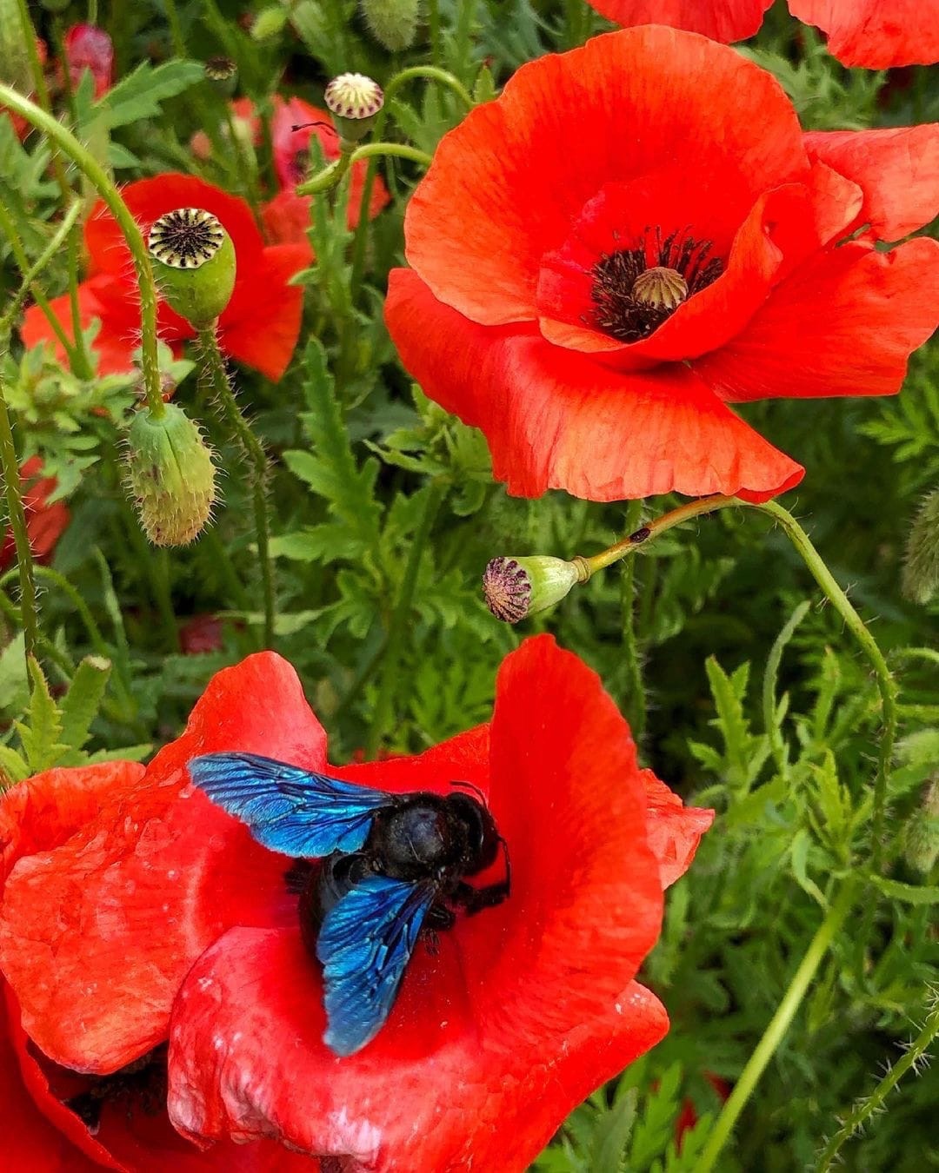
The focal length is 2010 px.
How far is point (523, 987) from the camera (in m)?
0.24
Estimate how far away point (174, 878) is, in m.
0.26
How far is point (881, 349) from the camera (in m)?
0.28
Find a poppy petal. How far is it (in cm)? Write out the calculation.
Position in the image: (579, 413)
Edge pixels: (389, 325), (790, 487)
Size in pixels = √((790 − 389)² + (487 − 325)²) = 432 px
Real size ≈ 6.1 cm
Distance = focal length × real size ÷ size in pixels = 2010 × 6.1 ÷ 432 = 28.4 cm
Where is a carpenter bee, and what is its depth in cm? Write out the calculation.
Position in the image: (362, 873)
Edge pixels: (250, 753), (419, 936)
Size in pixels = √((419 − 250)² + (936 − 753)²) = 249 px
Real size ≈ 3.1 cm
Distance = focal length × real size ÷ size in pixels = 2010 × 3.1 ÷ 249 = 25.0 cm
